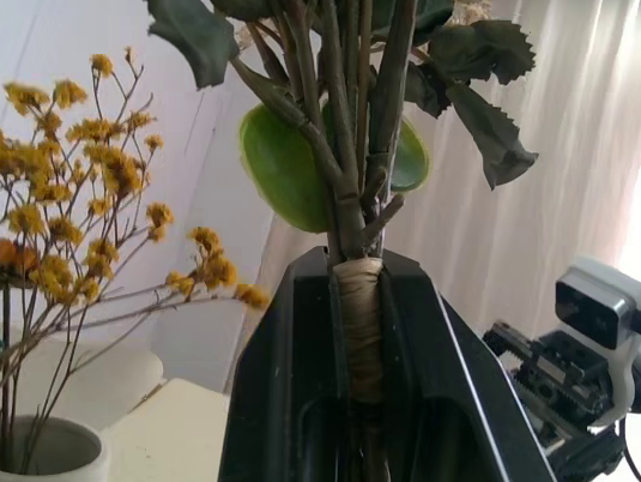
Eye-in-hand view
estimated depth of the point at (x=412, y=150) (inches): 4.6
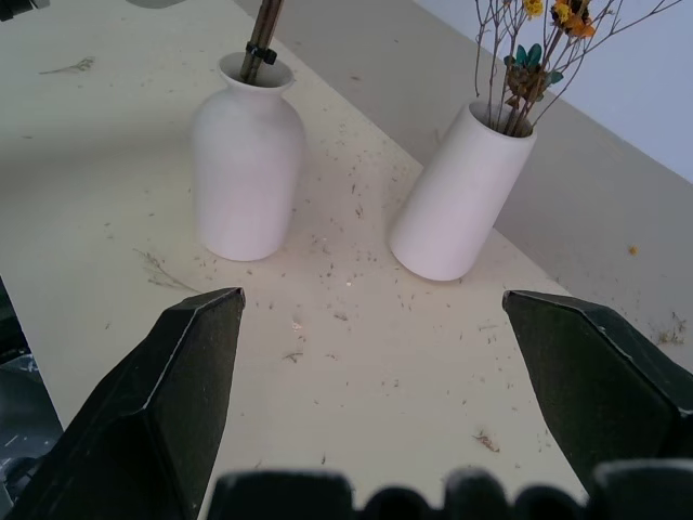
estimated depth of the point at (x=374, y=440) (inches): 10.9
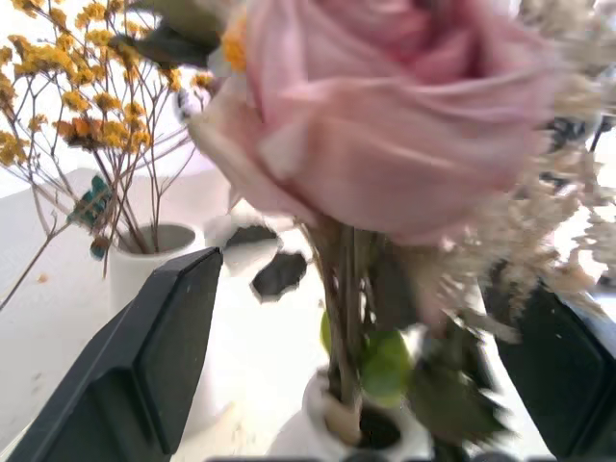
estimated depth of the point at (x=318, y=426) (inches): 5.6
